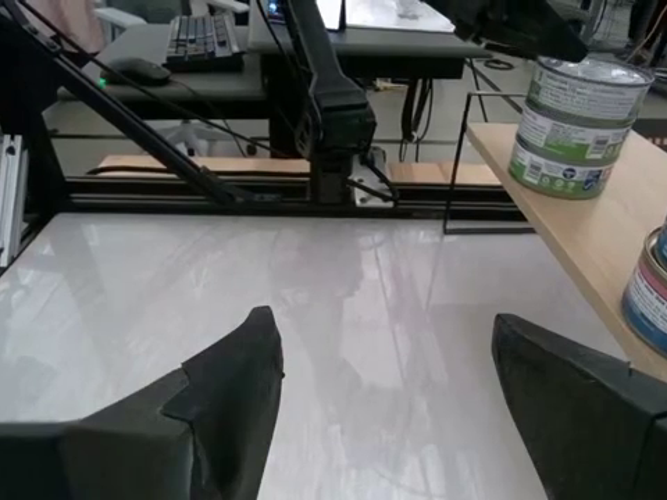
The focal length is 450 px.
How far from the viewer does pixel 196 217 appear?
60.1 centimetres

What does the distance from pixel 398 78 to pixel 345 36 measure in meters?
0.13

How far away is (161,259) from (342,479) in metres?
0.33

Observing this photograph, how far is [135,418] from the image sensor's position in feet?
0.19

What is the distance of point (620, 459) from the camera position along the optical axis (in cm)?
6.2

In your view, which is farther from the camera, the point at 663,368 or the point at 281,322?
the point at 281,322

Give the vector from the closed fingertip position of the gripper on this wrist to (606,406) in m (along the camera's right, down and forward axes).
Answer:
(0.026, 0.004, -0.044)

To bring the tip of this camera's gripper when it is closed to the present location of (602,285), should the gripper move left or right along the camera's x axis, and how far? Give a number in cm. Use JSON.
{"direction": "right", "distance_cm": 15.6}

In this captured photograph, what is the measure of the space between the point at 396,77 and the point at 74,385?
2.567 ft

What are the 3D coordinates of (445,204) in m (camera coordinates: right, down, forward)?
(0.157, -0.063, 0.620)

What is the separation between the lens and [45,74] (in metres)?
0.49

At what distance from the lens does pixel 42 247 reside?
538 millimetres

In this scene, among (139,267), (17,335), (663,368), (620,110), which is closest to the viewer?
(663,368)

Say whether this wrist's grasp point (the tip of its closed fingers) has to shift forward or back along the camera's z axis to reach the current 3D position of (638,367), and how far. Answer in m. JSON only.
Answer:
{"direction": "forward", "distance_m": 0.127}

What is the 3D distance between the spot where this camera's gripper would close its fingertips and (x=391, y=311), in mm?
366

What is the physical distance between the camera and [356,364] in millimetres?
410

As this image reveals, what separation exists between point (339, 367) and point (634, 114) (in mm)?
315

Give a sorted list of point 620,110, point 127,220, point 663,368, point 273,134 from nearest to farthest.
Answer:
point 663,368 < point 620,110 < point 127,220 < point 273,134

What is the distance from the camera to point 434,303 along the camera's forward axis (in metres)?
0.48

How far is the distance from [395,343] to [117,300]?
0.29 m

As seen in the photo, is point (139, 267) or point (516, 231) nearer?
point (139, 267)

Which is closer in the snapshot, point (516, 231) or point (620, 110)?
point (620, 110)

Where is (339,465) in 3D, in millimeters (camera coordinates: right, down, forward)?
(5, 162, 333)

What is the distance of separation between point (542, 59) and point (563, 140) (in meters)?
0.07

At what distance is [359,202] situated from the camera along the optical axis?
23.97 inches

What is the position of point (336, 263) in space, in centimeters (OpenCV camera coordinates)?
(0.5, 1.6, 53.1)

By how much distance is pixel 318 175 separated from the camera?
0.59m
